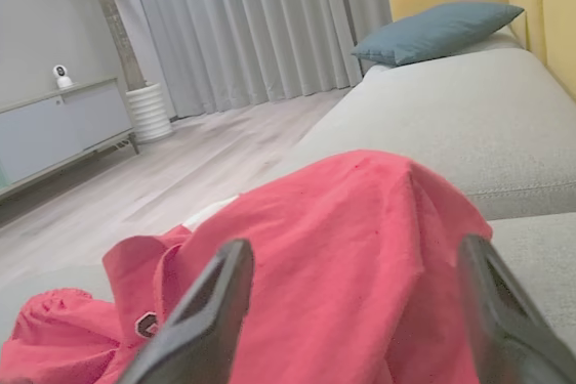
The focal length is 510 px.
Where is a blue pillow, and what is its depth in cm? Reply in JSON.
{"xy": [422, 37], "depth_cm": 164.8}
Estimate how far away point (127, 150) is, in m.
3.431
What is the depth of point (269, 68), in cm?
393.7
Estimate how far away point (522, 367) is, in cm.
7.6
